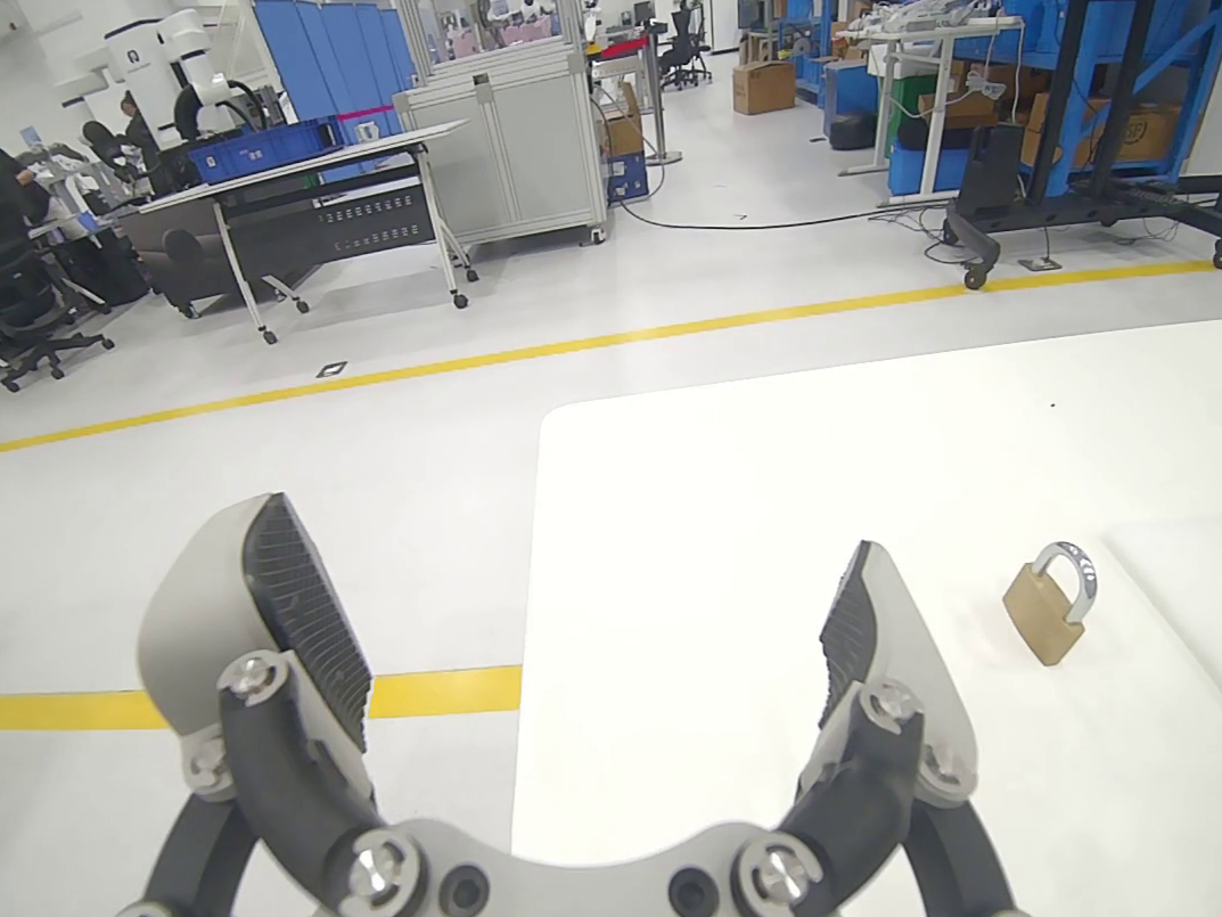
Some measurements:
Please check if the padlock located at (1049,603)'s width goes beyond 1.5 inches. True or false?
true
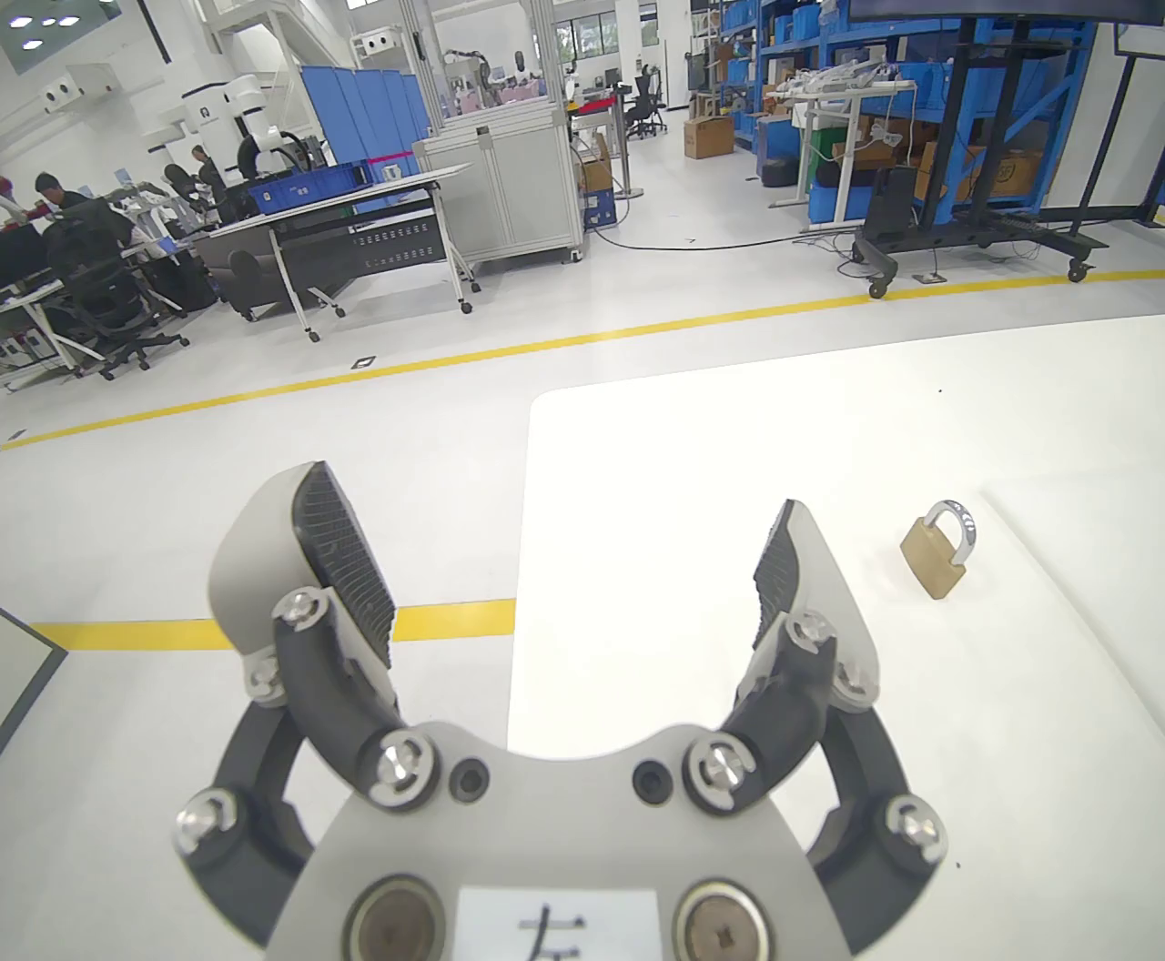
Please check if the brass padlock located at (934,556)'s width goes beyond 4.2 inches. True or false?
false
